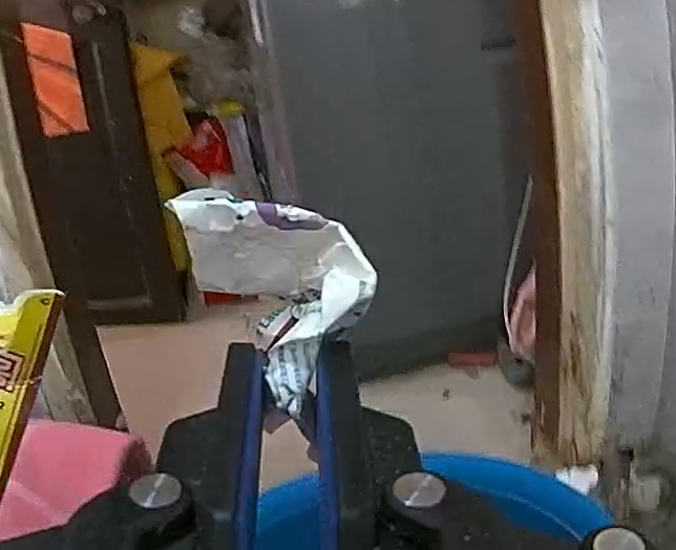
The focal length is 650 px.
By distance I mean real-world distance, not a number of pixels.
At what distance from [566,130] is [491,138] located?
1.180ft

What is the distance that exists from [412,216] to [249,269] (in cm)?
102.2

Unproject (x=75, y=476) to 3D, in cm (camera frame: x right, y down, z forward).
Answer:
(-13.7, 11.1, 31.3)

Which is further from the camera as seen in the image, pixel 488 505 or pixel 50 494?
pixel 50 494

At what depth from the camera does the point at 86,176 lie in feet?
4.826

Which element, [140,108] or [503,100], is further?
[140,108]

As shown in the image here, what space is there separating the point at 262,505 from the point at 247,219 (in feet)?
1.026

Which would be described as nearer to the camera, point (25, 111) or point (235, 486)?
point (235, 486)

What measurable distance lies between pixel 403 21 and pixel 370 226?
0.357m

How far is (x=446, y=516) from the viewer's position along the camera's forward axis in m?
0.076

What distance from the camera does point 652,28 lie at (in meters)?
0.670

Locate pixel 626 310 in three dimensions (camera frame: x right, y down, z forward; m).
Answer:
(0.390, 0.055, 0.813)

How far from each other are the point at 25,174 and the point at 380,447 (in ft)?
2.491

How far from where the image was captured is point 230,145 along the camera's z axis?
1.611 metres

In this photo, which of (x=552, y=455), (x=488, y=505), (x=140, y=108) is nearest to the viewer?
(x=488, y=505)

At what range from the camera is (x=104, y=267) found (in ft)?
5.130

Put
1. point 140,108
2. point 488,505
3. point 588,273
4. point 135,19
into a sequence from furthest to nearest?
point 135,19
point 140,108
point 588,273
point 488,505

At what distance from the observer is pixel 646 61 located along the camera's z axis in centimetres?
68.6

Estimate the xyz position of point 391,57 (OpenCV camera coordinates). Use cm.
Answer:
(9.2, -35.9, 102.7)

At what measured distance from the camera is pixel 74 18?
1.317 metres

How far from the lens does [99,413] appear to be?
0.859 meters

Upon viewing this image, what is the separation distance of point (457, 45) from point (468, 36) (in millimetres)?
27

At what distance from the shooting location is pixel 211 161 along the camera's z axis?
1.585 m
